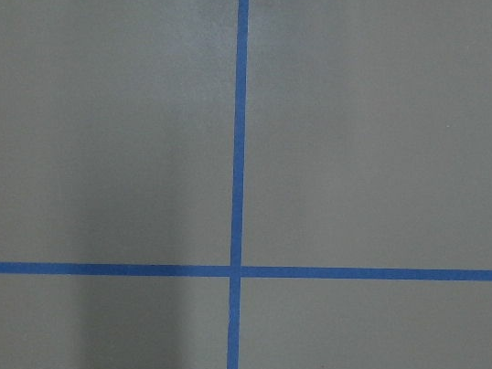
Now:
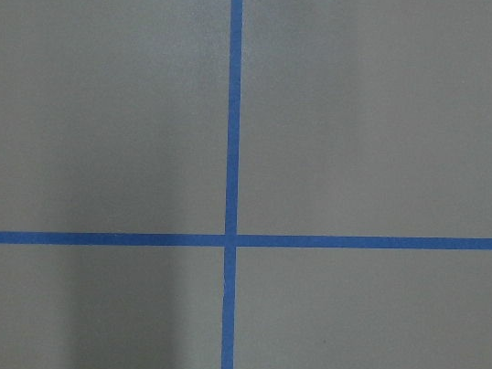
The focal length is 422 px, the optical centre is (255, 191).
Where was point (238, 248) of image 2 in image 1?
[242, 279]
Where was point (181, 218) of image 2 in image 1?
[190, 251]
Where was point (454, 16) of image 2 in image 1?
[437, 67]
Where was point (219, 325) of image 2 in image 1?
[225, 351]
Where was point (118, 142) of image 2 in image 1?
[133, 180]
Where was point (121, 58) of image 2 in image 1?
[136, 105]
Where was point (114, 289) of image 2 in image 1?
[127, 316]
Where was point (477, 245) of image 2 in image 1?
[463, 275]
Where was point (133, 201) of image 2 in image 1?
[145, 234]
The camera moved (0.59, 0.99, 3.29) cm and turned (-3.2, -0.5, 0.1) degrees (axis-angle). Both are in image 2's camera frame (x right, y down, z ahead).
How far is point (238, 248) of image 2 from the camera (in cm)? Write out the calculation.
Match in image 1: (242, 279)
Lens distortion: small
Corrected for the turn = (242, 279) rotated by (3.2, 0.5, -0.1) degrees = (246, 255)
Parallax in x = 246 - 238 = 8 px, too small to triangulate
Depth by eye ≈ 35.8 cm
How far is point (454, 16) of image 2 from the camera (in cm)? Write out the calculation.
Match in image 1: (437, 67)
Lens distortion: small
Corrected for the turn = (437, 67) rotated by (3.2, 0.5, -0.1) degrees = (445, 40)
Parallax in y = 40 - 16 = 24 px
Pixels from centre = 40 - 191 = -151 px
Depth = (focal length * move down - pixels from centre * move ahead) / parallax = (422 * 0.99 - (-151) * 3.29) / 24 = (417.78 - (-496.79)) / 24 = 914.57 / 24 = 38.1 cm
